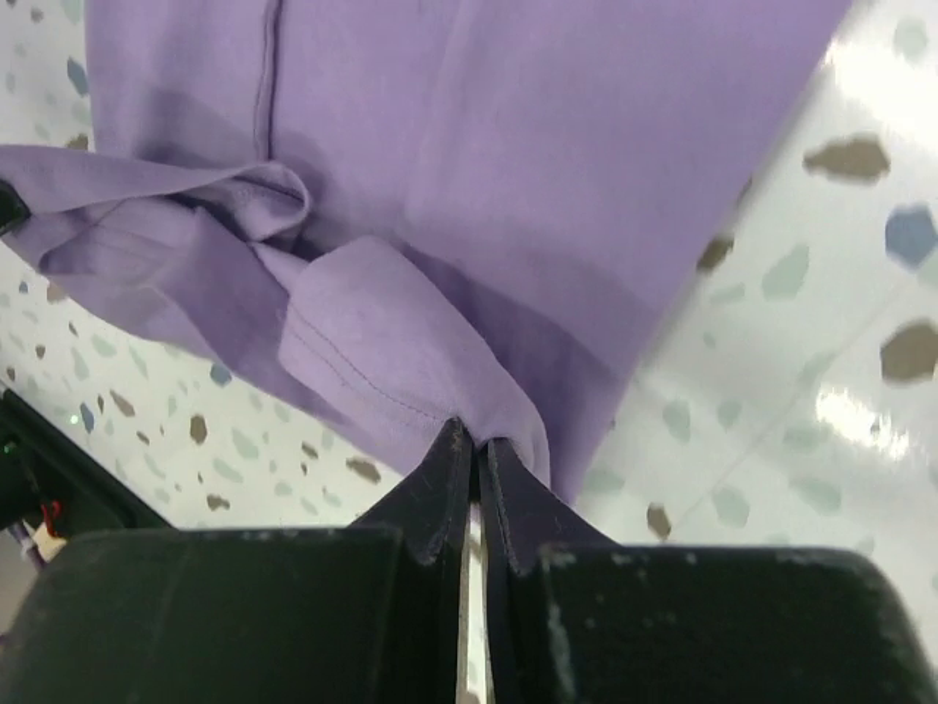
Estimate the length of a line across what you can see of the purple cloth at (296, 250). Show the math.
Real size: about 22.5 cm
Edges: (15, 250), (701, 250)
Apparent size = 701 - 15 = 686 px
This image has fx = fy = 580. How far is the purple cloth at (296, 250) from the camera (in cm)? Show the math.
Depth = focal length * real size / apparent size = 580 * 22.5 / 686 = 19.0 cm
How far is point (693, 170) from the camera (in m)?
0.159
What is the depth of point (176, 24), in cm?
21.3
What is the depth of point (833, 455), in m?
0.177
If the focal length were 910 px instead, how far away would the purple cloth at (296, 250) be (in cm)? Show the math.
Depth = focal length * real size / apparent size = 910 * 22.5 / 686 = 29.8 cm
